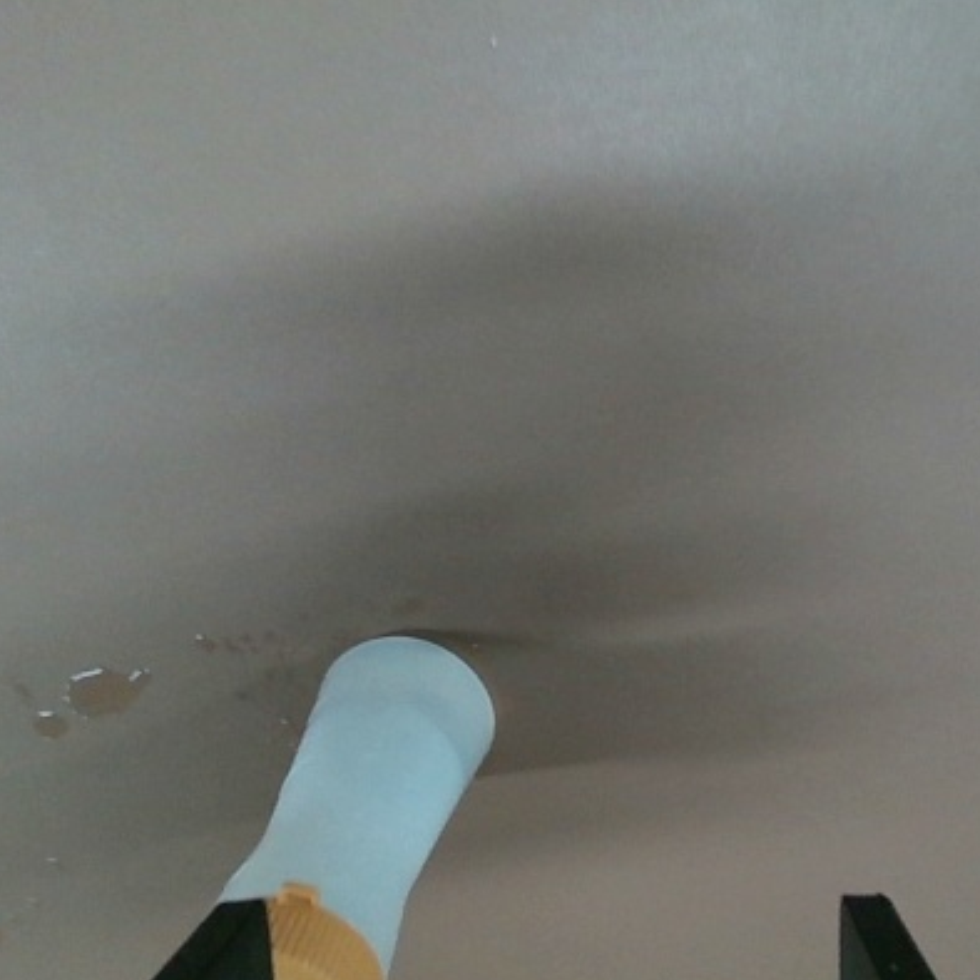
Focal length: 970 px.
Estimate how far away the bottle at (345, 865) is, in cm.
31.5
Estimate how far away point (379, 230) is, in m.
0.323
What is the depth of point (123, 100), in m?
0.311
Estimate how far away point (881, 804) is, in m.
0.402
